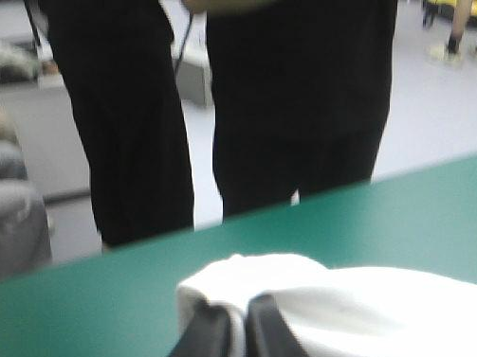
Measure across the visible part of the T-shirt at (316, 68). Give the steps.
True size ≈ 33.8 cm
Endpoints: (212, 68), (391, 68)
Size in pixels = 391 − 212 = 179 px
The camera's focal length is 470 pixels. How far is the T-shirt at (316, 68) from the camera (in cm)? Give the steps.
Distance = focal length × true size ÷ size in pixels = 470 × 33.8 ÷ 179 = 88.7 cm
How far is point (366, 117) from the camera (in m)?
0.923
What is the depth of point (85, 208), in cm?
214.5
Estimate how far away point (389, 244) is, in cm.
76.2
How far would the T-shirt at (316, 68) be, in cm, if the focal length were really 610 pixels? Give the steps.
Distance = focal length × true size ÷ size in pixels = 610 × 33.8 ÷ 179 = 115.2 cm
